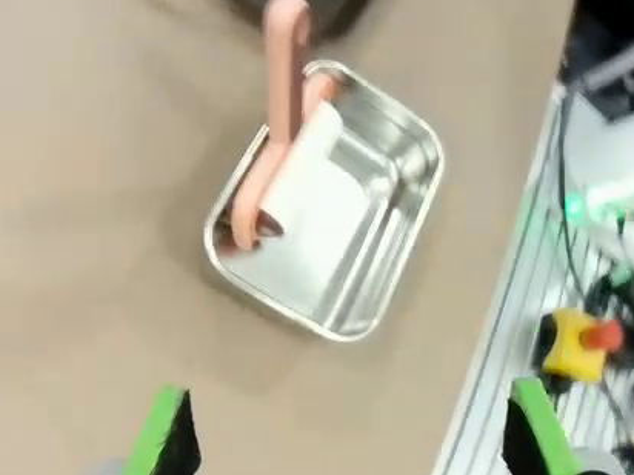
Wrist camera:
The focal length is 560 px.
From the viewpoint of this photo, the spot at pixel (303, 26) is 27 centimetres away.
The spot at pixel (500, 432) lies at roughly 60 centimetres from the camera.
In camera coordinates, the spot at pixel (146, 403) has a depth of 33 centimetres.
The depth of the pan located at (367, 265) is 41 centimetres.
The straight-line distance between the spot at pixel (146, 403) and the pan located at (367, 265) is 19 centimetres.
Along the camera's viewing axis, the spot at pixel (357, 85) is 40 centimetres out.
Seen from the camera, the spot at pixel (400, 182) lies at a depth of 44 centimetres.
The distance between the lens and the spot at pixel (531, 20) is 61 centimetres.
